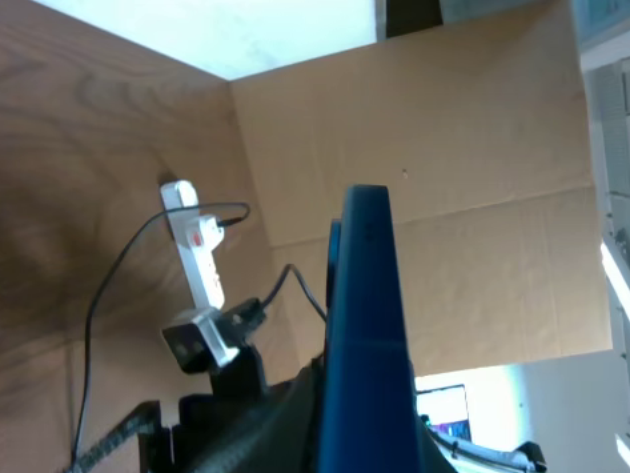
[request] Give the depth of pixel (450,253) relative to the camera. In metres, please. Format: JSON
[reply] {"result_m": 1.010}
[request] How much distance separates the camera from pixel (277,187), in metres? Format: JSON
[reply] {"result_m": 1.068}
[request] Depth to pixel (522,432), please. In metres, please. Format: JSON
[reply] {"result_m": 3.456}
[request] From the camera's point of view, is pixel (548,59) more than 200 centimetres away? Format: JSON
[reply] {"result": false}
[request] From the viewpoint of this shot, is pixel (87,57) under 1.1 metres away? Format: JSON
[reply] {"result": true}
